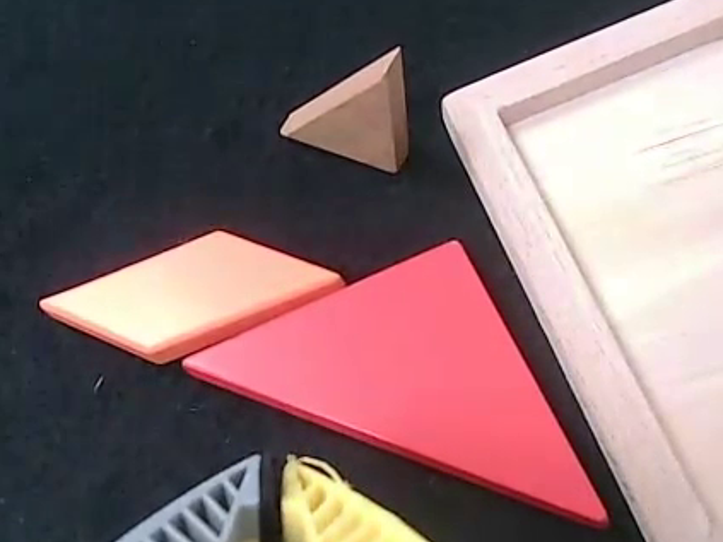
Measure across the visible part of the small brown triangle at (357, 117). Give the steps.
Real span ≈ 2.5 cm
Endpoints: (337, 85), (392, 174)
Apparent span = √((392 − 337)² + (174 − 85)²) = 105 px
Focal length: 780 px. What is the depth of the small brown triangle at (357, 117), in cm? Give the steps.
Depth = focal length × real span ÷ apparent span = 780 × 2.5 ÷ 105 = 18.6 cm
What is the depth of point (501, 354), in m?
0.16
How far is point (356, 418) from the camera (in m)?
0.16
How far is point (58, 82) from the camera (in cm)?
22.6
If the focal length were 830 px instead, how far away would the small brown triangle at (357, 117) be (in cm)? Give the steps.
Depth = focal length × real span ÷ apparent span = 830 × 2.5 ÷ 105 = 19.8 cm
